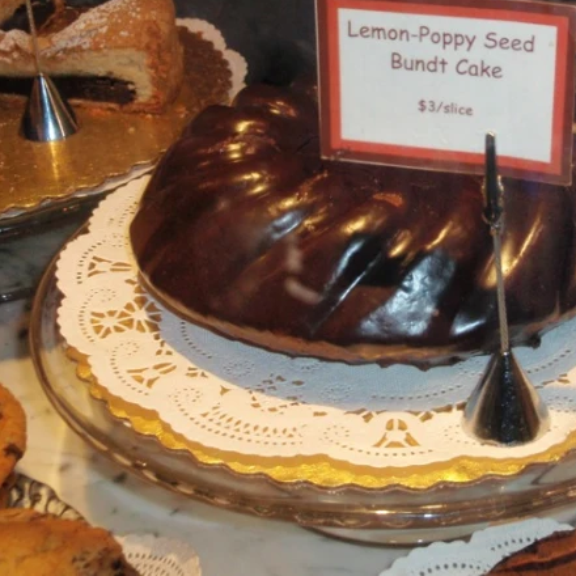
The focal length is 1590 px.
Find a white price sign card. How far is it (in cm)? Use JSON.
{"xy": [447, 80], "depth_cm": 65.3}
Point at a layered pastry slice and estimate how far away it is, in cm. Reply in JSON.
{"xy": [90, 55], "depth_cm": 97.8}
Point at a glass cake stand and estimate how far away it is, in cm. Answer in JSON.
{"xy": [439, 499], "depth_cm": 63.7}
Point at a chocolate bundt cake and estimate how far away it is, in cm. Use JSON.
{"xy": [378, 238], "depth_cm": 68.6}
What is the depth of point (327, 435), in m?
0.669
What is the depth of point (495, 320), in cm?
67.7
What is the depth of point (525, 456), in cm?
64.8
